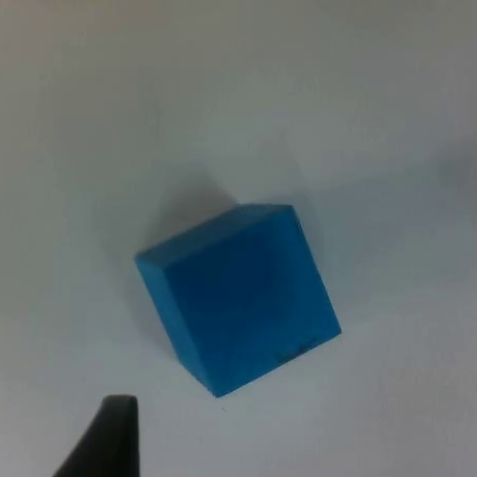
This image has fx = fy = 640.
- is the blue cube thinner than 4 in across
Return a boolean.
- True
- Depth of the blue cube from the viewer? Answer in inches.
- The depth is 8.4 in.
